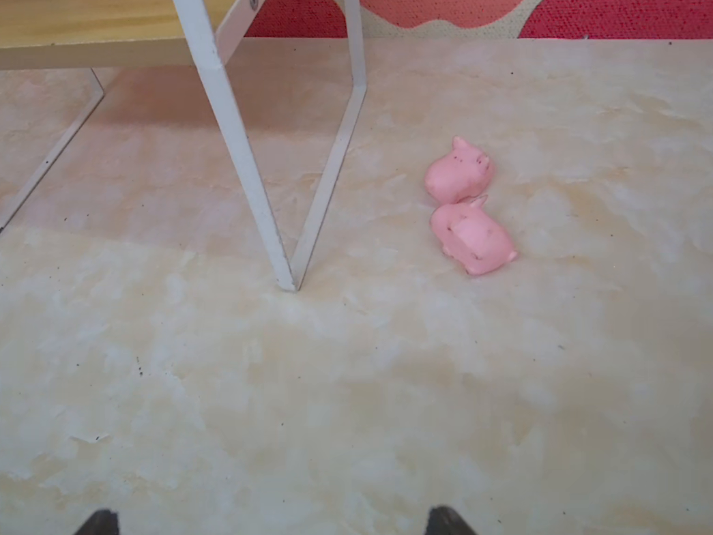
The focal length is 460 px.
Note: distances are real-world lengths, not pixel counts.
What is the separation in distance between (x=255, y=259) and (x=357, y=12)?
20.1cm

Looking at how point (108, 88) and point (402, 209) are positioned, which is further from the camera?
point (108, 88)

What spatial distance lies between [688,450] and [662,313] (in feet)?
0.22

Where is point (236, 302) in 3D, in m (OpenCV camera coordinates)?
(-0.081, 0.022, 0.296)

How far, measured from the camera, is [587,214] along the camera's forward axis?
316 millimetres

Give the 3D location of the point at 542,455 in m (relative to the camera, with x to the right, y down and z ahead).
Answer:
(0.084, 0.083, 0.236)

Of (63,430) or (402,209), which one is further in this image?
(402,209)

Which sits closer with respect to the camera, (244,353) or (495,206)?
(244,353)

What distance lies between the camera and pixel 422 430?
9.62 inches

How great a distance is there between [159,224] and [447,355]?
0.23 m

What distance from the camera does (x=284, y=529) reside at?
0.22 m

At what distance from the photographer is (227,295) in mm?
299

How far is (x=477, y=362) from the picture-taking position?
26.4 centimetres

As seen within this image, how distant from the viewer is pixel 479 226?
0.913 feet

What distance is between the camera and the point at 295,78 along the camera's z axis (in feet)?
1.42

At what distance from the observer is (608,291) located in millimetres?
284

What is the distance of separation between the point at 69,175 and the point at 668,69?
49.3 cm

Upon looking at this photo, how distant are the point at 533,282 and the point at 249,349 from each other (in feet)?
0.56

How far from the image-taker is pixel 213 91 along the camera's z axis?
17.7 centimetres

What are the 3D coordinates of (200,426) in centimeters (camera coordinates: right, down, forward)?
(-9.0, 8.5, 24.9)

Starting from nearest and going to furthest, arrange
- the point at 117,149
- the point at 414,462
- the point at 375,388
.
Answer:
the point at 414,462 → the point at 375,388 → the point at 117,149

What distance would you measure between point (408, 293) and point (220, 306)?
0.397 feet

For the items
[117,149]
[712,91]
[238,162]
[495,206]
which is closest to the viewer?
[238,162]
